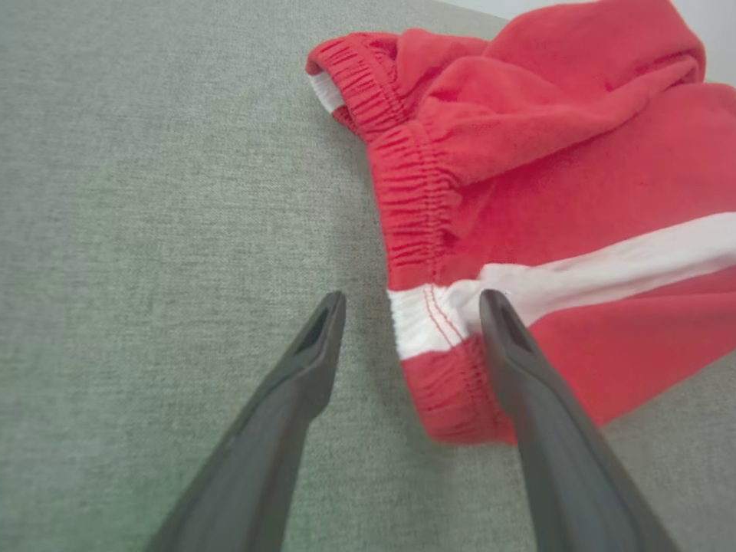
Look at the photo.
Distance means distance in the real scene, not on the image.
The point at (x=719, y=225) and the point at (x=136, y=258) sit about 210 mm from each other.
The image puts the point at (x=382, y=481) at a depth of 105 mm.
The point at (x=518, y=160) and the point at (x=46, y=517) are 162 mm apart.
